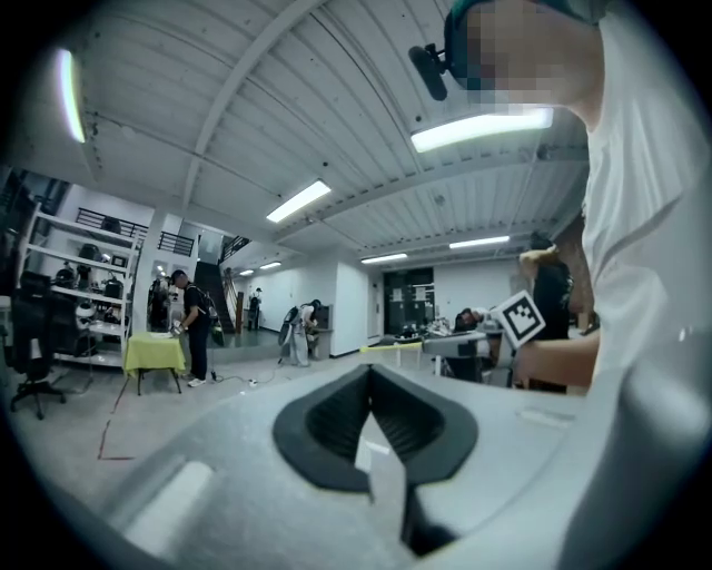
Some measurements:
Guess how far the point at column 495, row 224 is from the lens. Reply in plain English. Seen from the camera, the point at column 495, row 224 lies at a depth of 117.3 in.
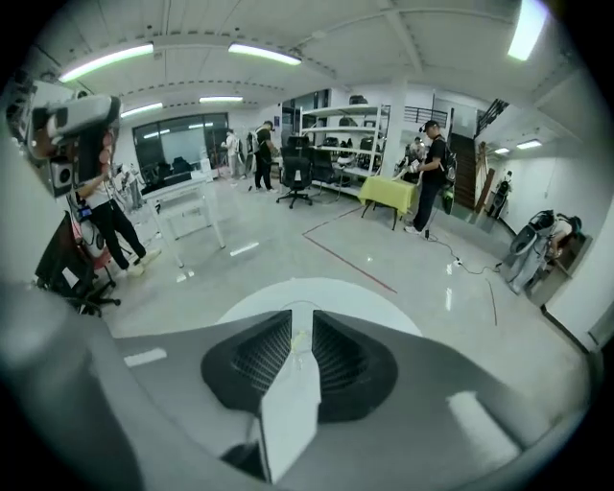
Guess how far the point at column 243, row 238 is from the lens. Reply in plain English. Seen from the camera, the point at column 243, row 238 lies at a depth of 70.7 in.
